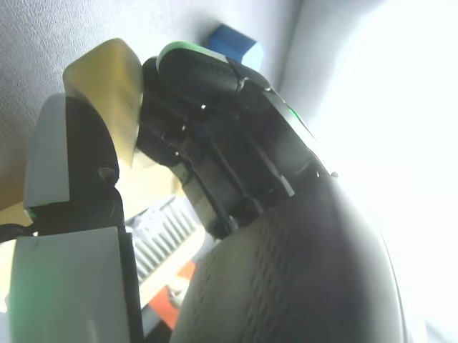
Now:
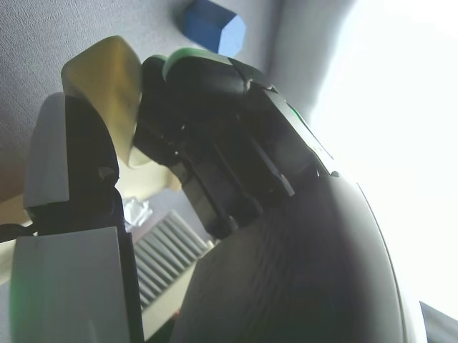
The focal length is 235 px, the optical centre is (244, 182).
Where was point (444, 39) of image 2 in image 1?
[446, 65]
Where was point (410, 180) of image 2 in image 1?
[412, 195]
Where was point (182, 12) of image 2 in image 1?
[207, 37]
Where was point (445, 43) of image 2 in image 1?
[447, 69]
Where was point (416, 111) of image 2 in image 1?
[419, 129]
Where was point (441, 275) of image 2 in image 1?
[442, 289]
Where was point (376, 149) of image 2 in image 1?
[380, 164]
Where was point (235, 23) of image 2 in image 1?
[255, 50]
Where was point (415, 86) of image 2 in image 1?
[418, 107]
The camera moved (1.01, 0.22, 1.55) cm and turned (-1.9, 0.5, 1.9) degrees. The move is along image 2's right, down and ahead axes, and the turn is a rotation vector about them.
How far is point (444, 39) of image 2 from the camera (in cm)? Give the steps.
Same point in image 1: (446, 65)
Lens distortion: too large to triangulate
Estimated depth: about 22.8 cm
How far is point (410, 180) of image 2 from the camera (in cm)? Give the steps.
Same point in image 1: (412, 195)
Lens distortion: small
Corrected for the turn = (412, 195) rotated by (1.9, -0.5, -1.9) degrees = (409, 182)
Disparity in y = 182 - 180 = 2 px, too small to triangulate
Estimated depth: about 38.8 cm
